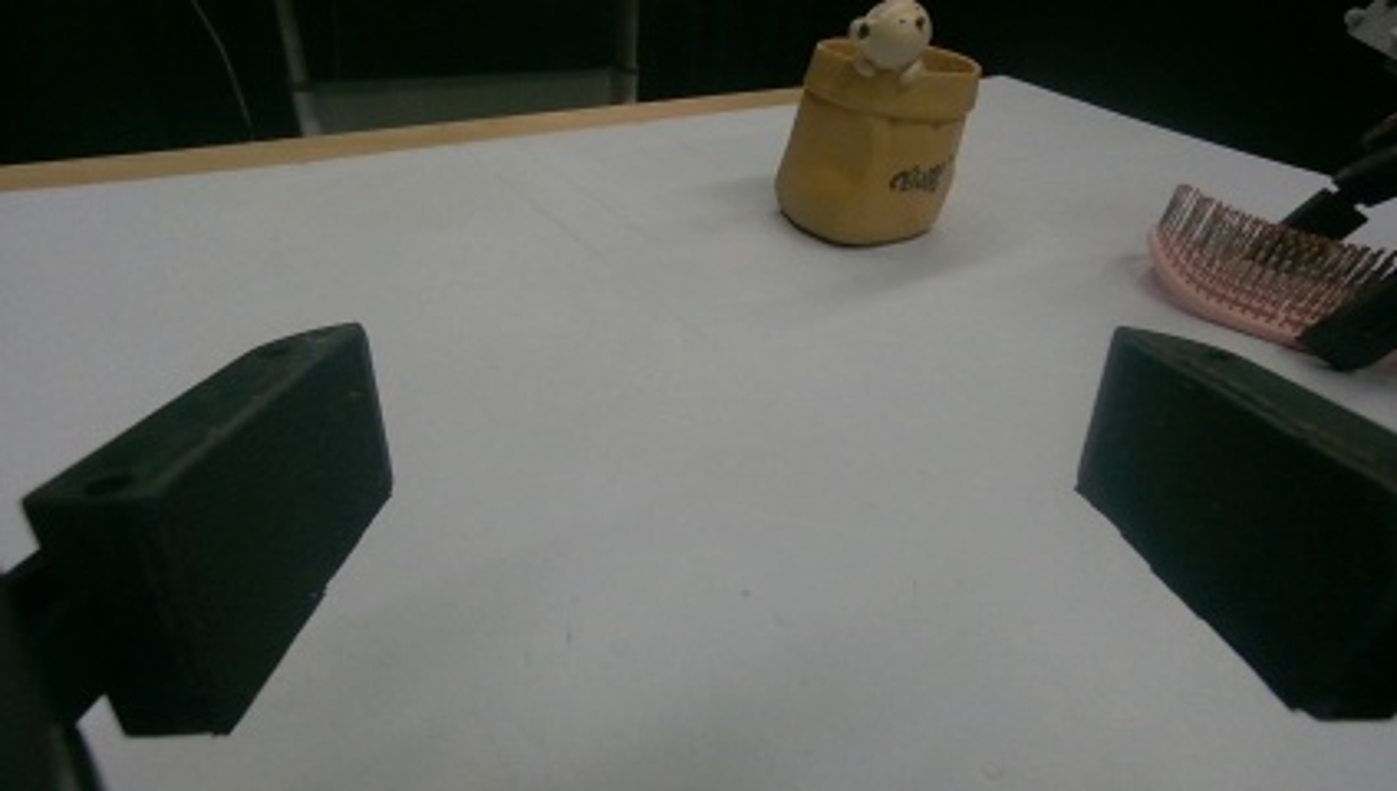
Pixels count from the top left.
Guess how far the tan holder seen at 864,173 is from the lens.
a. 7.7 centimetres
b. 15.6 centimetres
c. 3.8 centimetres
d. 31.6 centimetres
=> d
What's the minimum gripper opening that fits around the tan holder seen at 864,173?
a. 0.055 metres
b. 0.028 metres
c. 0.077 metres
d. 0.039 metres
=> c
